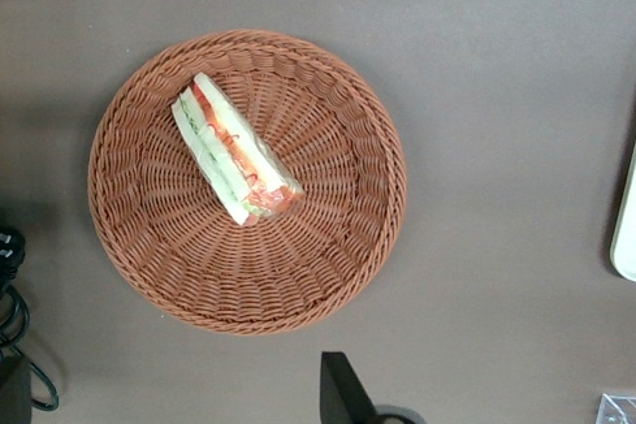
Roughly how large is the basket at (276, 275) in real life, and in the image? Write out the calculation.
Actual size ≈ 29.2 cm
Edge pixels: (89, 182), (405, 182)
Apparent size = 405 - 89 = 316 px
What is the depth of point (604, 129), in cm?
49.5
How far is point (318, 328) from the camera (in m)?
0.559
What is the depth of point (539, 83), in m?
0.487
